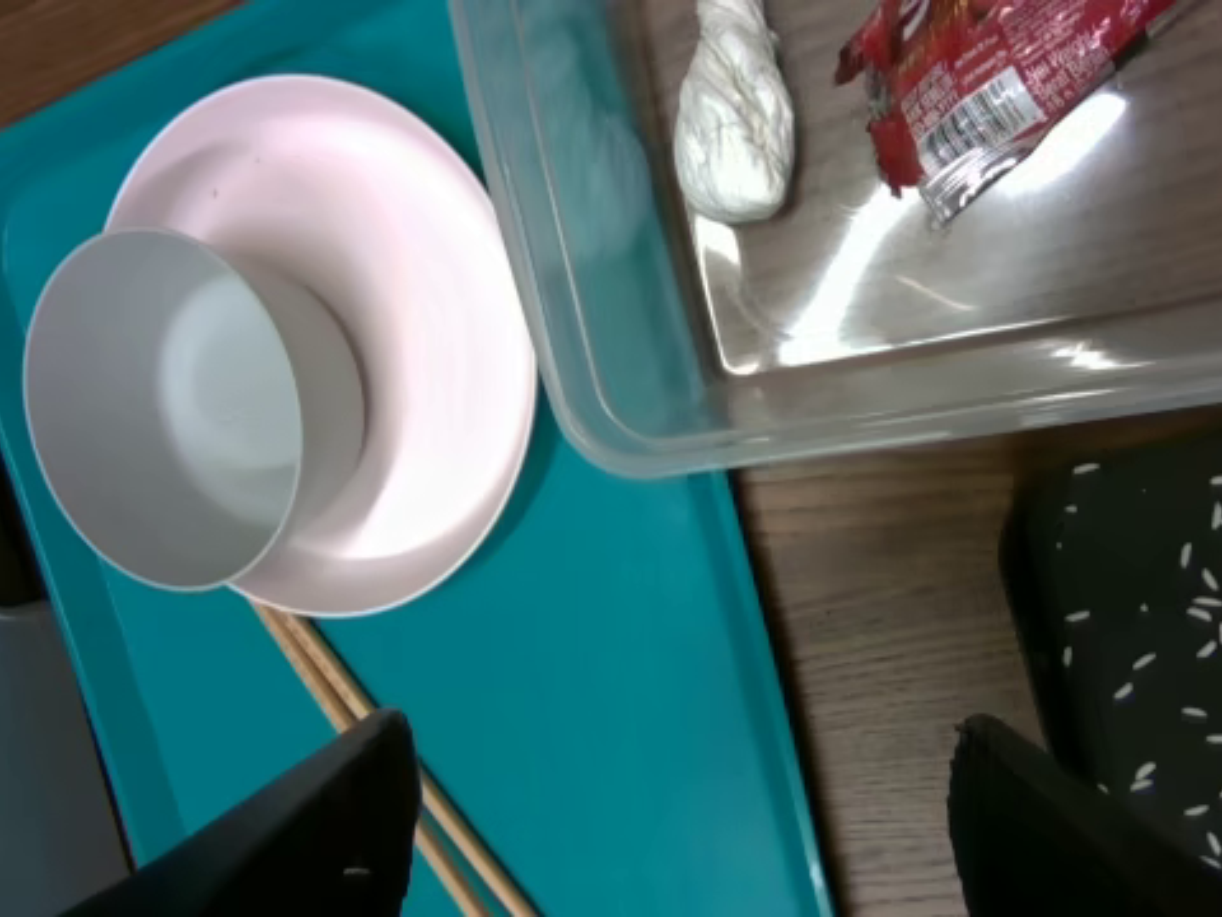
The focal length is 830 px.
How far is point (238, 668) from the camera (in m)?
0.34
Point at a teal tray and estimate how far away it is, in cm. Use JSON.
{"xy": [576, 673], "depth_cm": 29.8}
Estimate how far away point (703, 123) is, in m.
0.23
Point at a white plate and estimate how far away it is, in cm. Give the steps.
Location: (299, 174)
Opposite edges: (251, 82), (433, 585)
Size in the image = √((433 - 251)² + (585 - 82)²) = 535 px
True size ≈ 18.3 cm
Distance = focal length × true size / size in the image = 830 × 18.3 / 535 = 28.4 cm
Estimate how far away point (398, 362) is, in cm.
29.6
